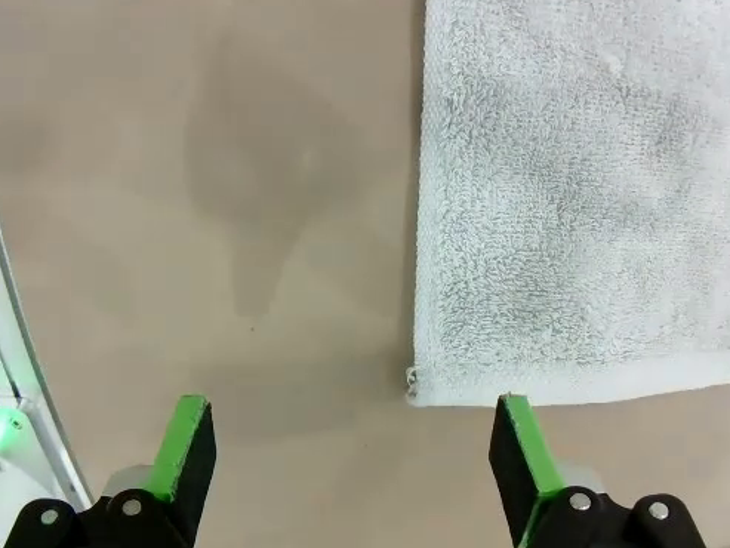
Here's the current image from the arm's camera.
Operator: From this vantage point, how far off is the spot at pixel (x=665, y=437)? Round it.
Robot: 8 inches
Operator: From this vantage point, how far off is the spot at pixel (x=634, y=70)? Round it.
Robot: 5 inches
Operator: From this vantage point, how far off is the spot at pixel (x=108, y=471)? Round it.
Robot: 8 inches
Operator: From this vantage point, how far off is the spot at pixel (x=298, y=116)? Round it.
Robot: 6 inches
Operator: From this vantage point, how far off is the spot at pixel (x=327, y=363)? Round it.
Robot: 7 inches
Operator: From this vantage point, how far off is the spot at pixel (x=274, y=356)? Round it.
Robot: 7 inches
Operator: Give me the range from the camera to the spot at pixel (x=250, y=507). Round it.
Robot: 8 inches
